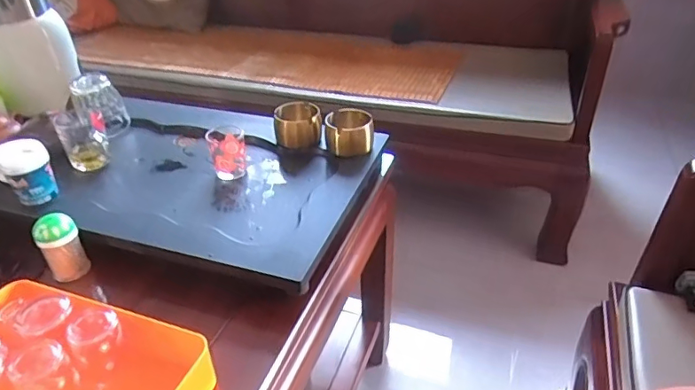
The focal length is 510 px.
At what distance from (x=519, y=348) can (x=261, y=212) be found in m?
0.785

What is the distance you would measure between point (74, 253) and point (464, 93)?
99.1 cm

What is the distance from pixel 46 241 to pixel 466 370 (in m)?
0.894

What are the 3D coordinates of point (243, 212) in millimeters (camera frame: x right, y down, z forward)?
(-144, 24, 706)

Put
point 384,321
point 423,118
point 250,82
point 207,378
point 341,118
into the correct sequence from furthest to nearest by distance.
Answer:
point 250,82, point 423,118, point 384,321, point 341,118, point 207,378

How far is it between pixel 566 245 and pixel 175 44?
4.535ft

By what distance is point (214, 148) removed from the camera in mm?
759

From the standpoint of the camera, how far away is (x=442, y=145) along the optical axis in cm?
133.5

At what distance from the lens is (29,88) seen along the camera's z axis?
93.0 cm

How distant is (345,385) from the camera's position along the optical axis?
98.0 cm

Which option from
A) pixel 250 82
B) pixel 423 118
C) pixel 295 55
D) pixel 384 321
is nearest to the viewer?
pixel 384 321

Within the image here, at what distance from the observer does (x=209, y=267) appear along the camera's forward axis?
2.066ft

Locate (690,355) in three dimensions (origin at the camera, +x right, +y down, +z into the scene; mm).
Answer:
(477, 224, 711)

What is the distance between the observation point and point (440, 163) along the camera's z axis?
136.8 centimetres

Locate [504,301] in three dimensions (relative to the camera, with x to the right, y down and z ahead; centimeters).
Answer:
(43.4, 29.4, 140.7)

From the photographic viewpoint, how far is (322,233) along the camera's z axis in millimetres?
655

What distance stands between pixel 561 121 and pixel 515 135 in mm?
109

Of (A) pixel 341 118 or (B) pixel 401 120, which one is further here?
(B) pixel 401 120

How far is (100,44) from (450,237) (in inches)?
54.90

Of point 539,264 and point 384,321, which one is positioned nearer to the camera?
point 384,321

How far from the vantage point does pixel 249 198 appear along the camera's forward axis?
0.739 metres

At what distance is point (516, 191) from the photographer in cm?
135.0

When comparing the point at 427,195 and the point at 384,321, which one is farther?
the point at 427,195
